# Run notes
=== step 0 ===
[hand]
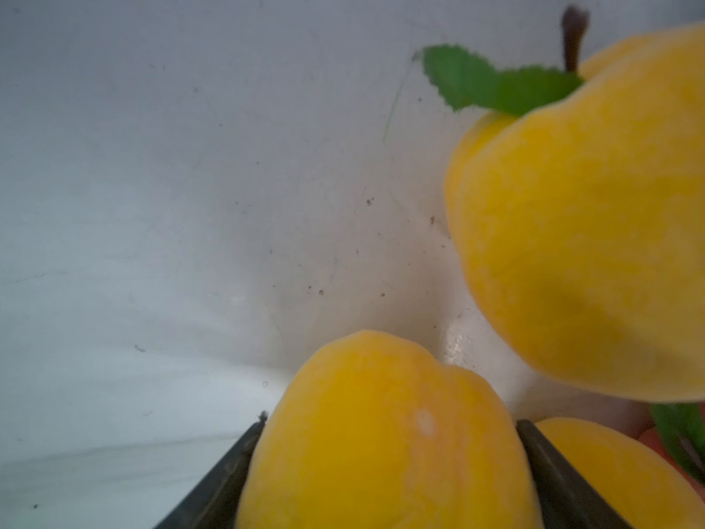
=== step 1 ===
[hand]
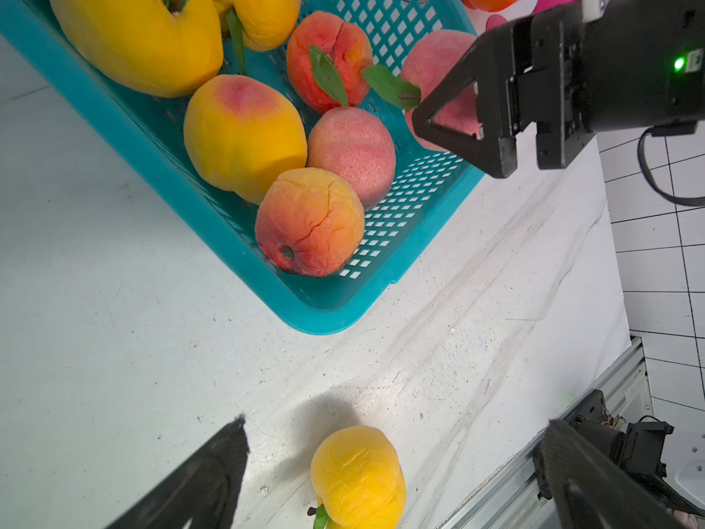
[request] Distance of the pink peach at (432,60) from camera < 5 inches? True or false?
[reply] False
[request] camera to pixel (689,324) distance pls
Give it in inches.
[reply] 19.0 inches
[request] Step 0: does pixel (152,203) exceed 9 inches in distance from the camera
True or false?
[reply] False
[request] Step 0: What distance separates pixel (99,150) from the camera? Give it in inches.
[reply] 3.8 inches
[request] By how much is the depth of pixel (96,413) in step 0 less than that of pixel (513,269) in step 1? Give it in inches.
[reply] 11.0 inches
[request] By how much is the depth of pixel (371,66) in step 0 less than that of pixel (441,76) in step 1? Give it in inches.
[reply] 4.1 inches
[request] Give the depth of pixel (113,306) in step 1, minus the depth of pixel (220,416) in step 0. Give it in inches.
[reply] 3.6 inches
